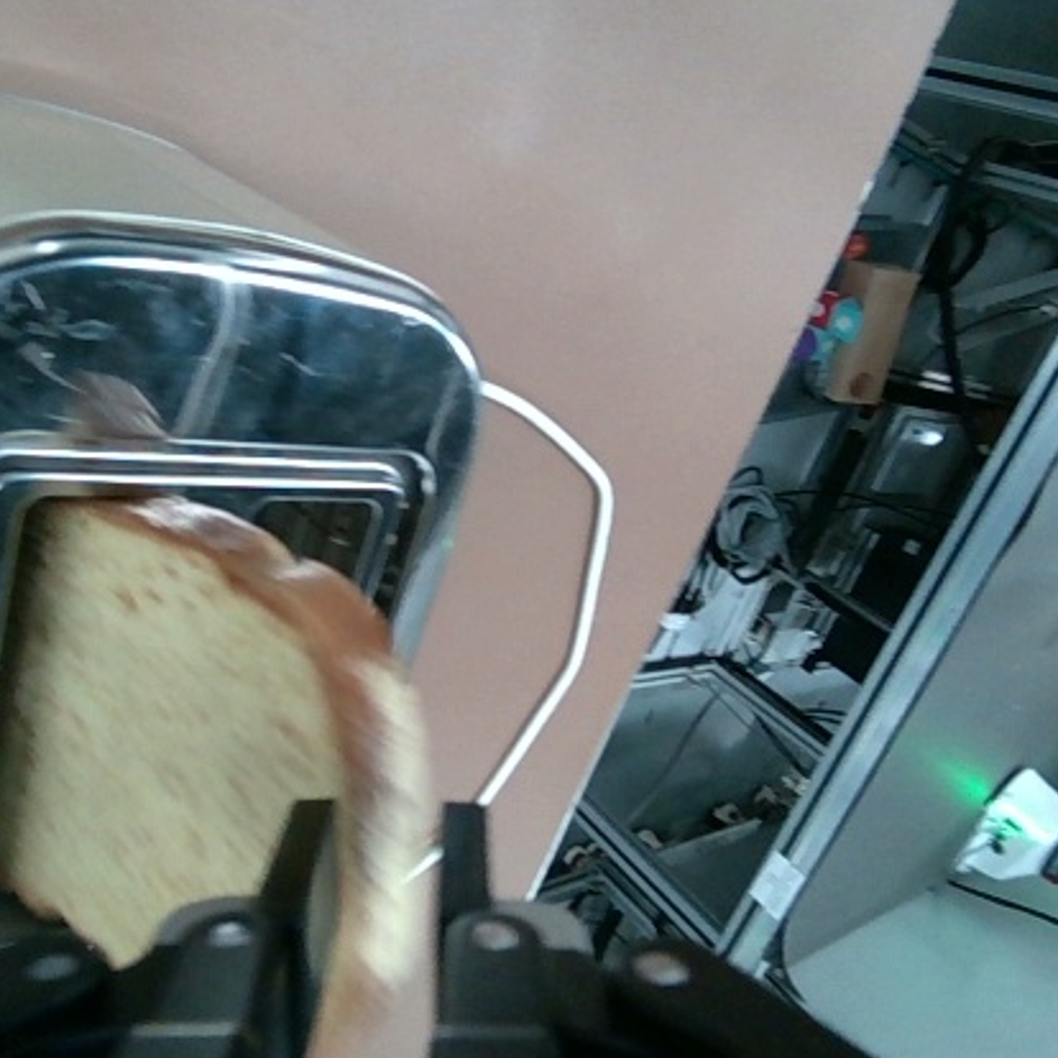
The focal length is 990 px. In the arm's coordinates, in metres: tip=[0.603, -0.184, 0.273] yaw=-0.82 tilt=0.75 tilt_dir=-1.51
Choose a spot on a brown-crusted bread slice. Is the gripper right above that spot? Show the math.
Brown-crusted bread slice: pixel (187, 742)
Where the gripper would land: (396, 862)
Gap right in the image ≈ -0.016 m
Gap up in the image ≈ -0.003 m
Image right, in the arm's axes = (cos(yaw), sin(yaw)) = (cos(-0.82), sin(-0.82)) = (0.682, -0.731)
Image up, in the arm's axes = (-sin(yaw), cos(yaw)) = (0.731, 0.682)
Move = gap right × image right + gap up × image up = -0.016 × (0.682, -0.731) + (-0.003) × (0.731, 0.682) = (-0.013, 0.010) m
New position = tip + move = (0.603, -0.184) + (-0.013, 0.010) = (0.590, -0.174) m
Distance to move = √((-0.013)² + 0.010²) = 0.016 m
Lined up (within 0.02 m)? 0.016 < 0.02, so yes
